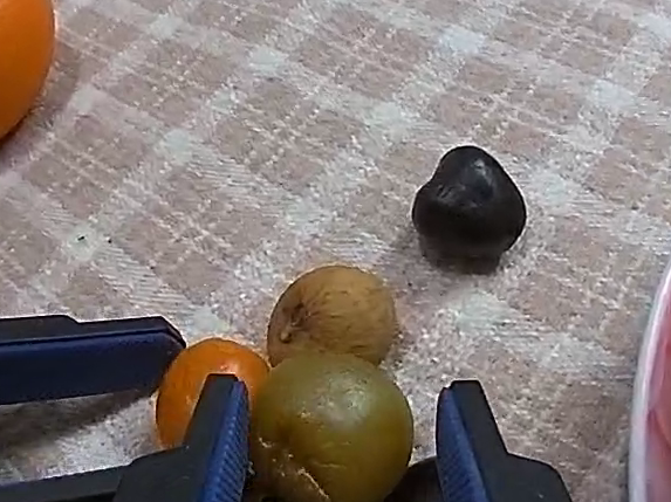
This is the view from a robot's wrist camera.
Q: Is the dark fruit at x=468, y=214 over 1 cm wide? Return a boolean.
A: True
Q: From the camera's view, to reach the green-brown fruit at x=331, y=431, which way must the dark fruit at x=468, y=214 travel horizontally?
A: Left
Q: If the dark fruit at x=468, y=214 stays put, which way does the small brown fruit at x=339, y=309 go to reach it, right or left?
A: Right
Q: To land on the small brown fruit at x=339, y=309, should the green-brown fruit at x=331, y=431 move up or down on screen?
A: Up
